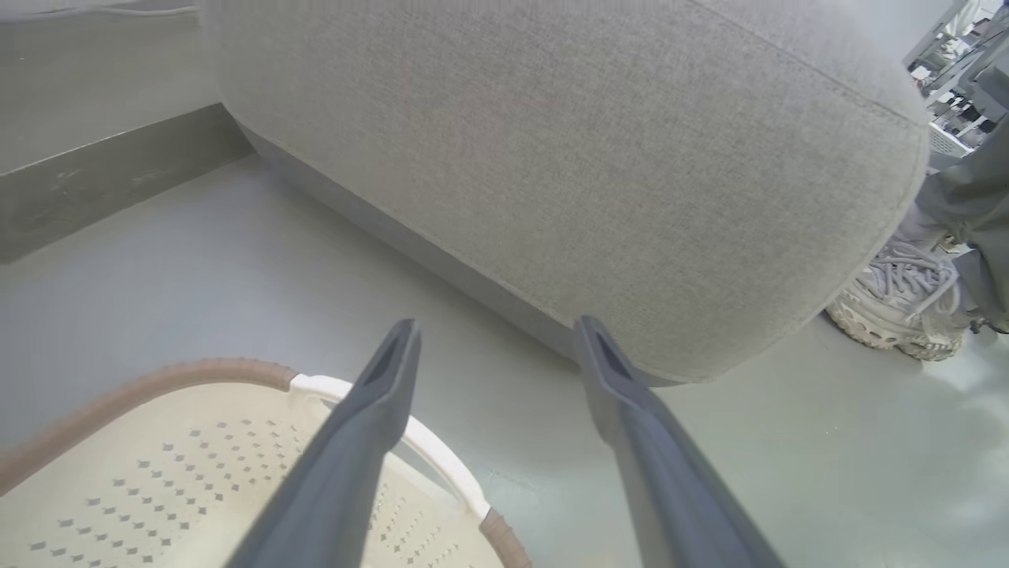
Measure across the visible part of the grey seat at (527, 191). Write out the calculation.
Real span ≈ 47.0 cm
Edges: (307, 191), (916, 191)
Apparent span = 916 − 307 = 609 px
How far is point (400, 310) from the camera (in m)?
0.420
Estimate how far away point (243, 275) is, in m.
0.389
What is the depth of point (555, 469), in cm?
36.1
